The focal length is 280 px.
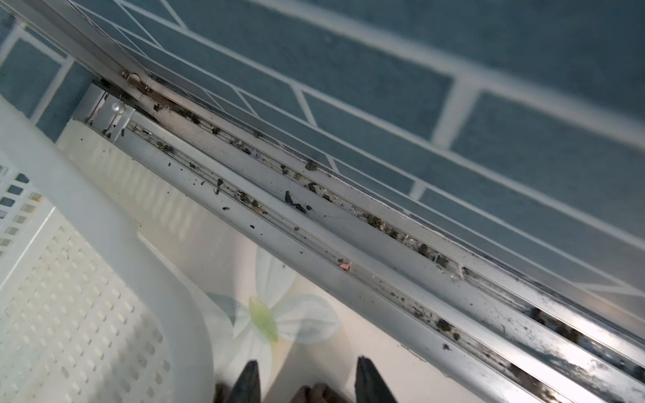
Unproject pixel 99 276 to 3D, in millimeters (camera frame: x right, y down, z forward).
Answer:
(-180, 57, 213)

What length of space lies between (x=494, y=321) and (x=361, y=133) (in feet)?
0.517

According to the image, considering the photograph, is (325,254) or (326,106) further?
(325,254)

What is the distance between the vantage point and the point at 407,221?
0.230m

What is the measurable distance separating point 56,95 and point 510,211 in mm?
365

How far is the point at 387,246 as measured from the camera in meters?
0.223

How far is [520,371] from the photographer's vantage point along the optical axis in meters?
0.180

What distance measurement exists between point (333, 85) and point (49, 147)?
0.411 ft

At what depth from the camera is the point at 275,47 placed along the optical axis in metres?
0.107

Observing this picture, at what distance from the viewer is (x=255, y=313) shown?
18.8cm

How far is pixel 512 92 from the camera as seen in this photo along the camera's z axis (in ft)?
0.222

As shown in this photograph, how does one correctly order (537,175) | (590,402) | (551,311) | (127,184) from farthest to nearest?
(127,184)
(551,311)
(590,402)
(537,175)

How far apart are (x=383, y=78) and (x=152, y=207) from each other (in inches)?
8.19

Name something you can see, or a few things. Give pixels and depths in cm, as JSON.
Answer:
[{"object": "soiled aluminium rail", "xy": [375, 254], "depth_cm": 21.8}, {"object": "basket wall", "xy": [26, 297], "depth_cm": 22.0}]

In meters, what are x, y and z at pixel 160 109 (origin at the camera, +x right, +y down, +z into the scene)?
(-0.167, -0.089, 0.282)

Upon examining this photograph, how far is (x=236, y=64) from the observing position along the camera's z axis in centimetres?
14.2

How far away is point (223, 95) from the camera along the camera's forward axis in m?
0.208
